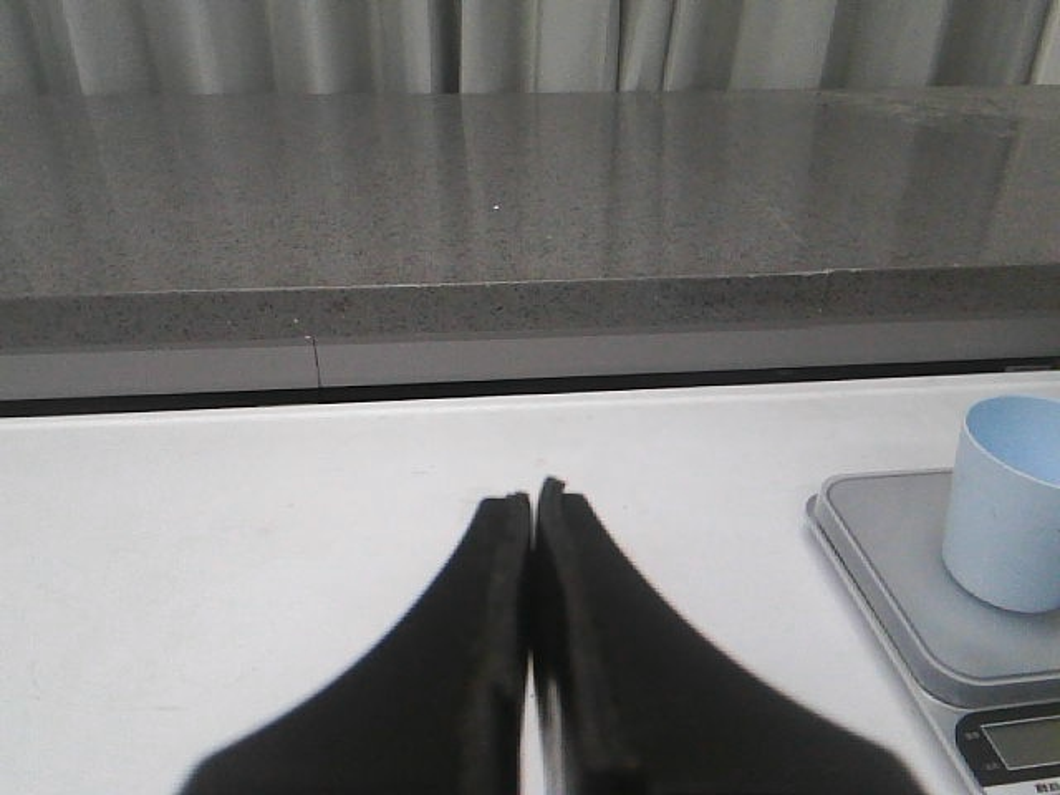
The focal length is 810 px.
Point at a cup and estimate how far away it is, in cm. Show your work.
Pixel: (1002, 517)
Edge pixels: (1001, 398), (1001, 607)
Size in pixels = 607 - 398 = 209 px
Physical size ≈ 9.8 cm
Depth = focal length × physical size / size in pixels = 810 × 9.8 / 209 = 38.0 cm
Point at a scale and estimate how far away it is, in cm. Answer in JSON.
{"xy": [978, 663], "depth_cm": 36.3}
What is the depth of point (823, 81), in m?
1.179
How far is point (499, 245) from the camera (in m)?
0.631
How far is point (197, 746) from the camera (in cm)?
36.4
